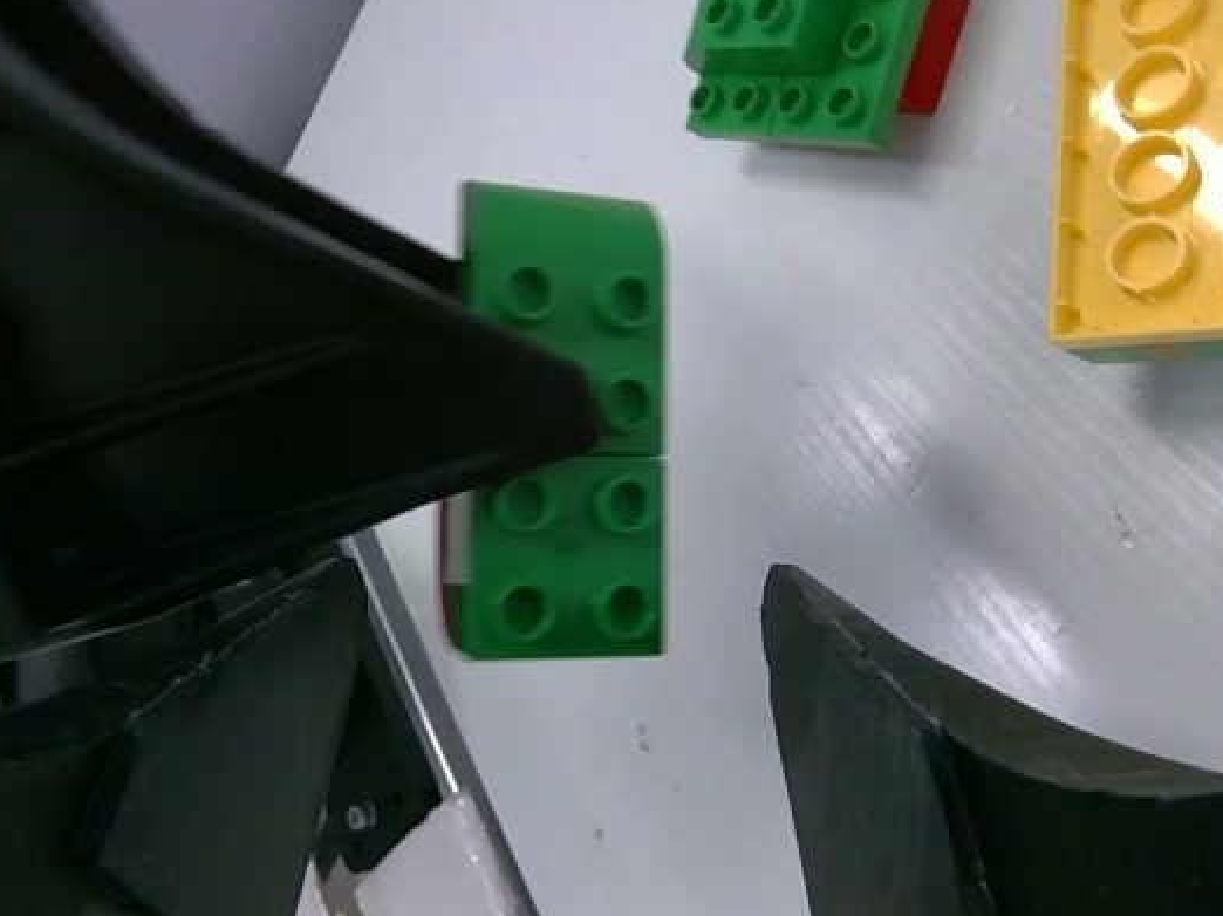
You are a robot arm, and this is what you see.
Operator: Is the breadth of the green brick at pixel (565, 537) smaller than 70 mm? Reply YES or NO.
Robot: YES
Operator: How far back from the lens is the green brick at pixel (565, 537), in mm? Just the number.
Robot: 137
